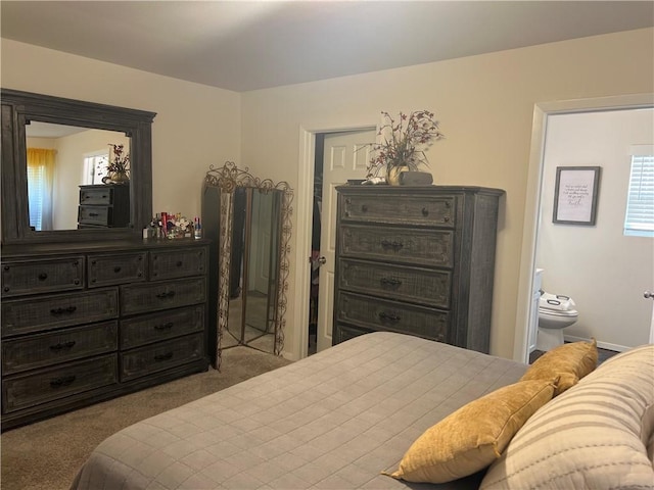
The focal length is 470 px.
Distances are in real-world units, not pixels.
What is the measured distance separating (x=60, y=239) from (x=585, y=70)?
11.7 feet

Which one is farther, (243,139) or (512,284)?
(243,139)

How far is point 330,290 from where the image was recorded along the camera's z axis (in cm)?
420

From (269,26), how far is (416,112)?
4.13 ft

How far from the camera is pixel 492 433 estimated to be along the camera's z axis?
1.09 meters

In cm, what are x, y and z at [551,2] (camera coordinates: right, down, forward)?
(105, -114, 222)

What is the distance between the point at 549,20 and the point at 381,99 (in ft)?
4.40

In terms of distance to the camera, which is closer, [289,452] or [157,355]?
[289,452]

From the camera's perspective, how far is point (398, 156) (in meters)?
3.31

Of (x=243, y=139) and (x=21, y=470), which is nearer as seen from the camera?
(x=21, y=470)

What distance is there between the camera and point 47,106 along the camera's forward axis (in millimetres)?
3232

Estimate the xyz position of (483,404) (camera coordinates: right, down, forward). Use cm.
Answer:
(41, 42, 123)

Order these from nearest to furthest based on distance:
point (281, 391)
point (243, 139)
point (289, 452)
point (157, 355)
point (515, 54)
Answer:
point (289, 452) → point (281, 391) → point (515, 54) → point (157, 355) → point (243, 139)

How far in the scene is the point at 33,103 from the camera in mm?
3160

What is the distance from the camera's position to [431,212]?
2.79 metres

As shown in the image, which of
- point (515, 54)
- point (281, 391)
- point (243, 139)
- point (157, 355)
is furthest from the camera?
point (243, 139)

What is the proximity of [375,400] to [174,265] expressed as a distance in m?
2.31

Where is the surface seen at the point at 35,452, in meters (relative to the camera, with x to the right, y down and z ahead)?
(-1.59, 1.13, 2.58)

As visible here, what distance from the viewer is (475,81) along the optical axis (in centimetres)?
310

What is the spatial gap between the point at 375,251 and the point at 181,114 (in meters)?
2.21

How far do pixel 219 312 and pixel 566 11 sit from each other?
3130 millimetres

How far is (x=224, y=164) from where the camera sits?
4.45 meters

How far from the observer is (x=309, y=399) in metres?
1.62
